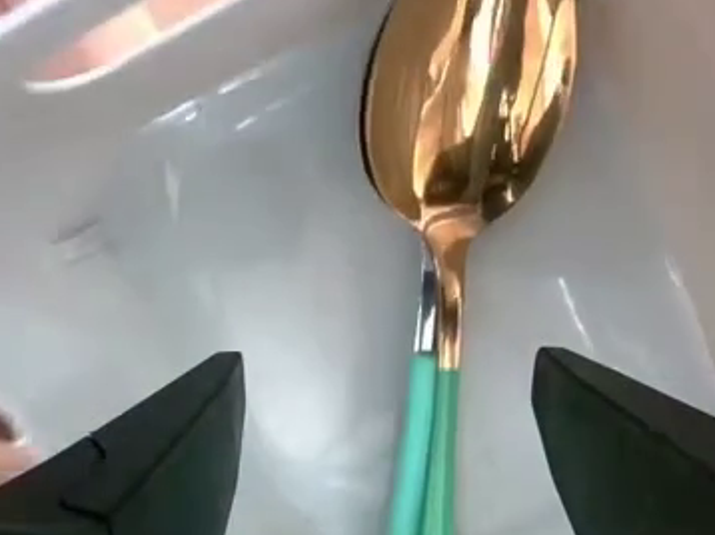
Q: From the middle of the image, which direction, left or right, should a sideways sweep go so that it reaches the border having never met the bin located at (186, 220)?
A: right
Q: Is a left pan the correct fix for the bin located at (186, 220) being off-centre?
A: yes
